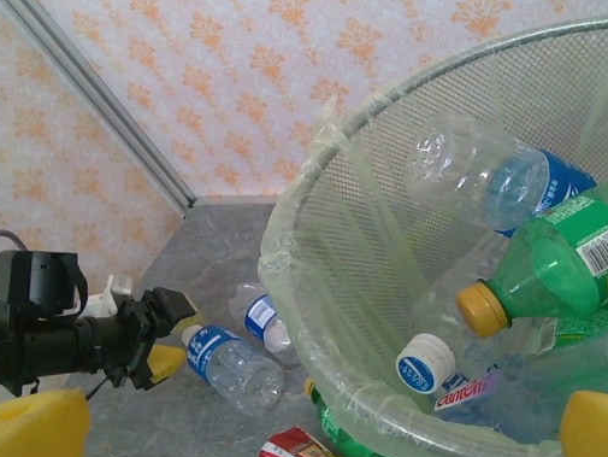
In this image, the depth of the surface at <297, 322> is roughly 0.208 m.
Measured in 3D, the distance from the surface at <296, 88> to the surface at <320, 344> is 0.519 m.
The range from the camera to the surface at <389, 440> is 0.161 m.
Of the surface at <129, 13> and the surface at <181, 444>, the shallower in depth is the surface at <181, 444>.
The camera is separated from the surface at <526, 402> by 0.216 m.
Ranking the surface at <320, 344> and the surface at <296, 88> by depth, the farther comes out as the surface at <296, 88>.
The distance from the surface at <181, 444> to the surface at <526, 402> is 0.450 m.
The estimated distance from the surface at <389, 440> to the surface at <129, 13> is 0.701 m.
